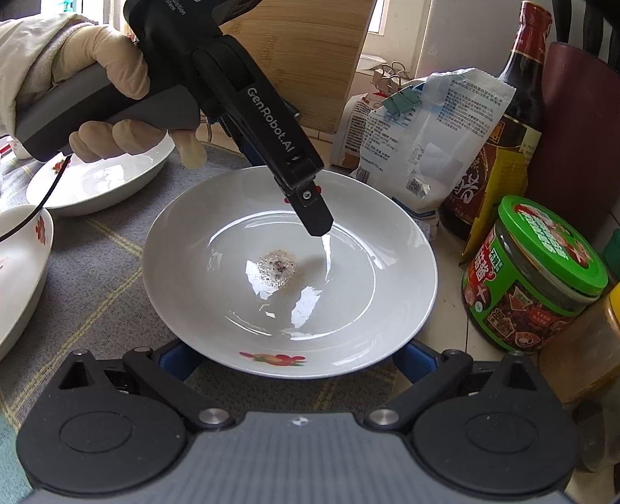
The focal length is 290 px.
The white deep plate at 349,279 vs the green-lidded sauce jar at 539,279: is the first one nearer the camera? No.
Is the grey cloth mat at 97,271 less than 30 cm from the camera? Yes.
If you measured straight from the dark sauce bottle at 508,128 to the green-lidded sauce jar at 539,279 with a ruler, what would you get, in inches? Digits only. 4.9
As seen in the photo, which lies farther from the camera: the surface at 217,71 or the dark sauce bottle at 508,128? dark sauce bottle at 508,128
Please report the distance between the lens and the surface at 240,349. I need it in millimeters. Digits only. 128
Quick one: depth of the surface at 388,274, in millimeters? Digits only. 185
